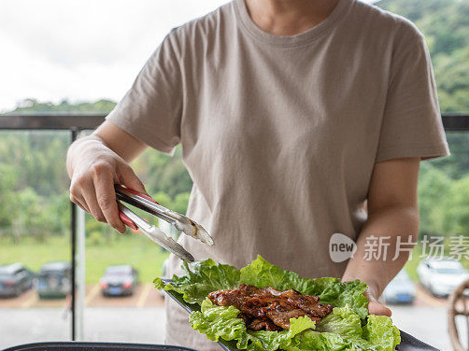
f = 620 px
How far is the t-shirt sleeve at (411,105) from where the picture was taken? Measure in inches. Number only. 34.2
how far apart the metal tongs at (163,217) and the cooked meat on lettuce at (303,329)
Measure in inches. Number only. 8.1
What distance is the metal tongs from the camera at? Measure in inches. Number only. 29.1
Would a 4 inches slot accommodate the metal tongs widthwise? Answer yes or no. Yes
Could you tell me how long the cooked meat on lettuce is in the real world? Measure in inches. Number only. 11.5
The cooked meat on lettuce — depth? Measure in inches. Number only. 27.3
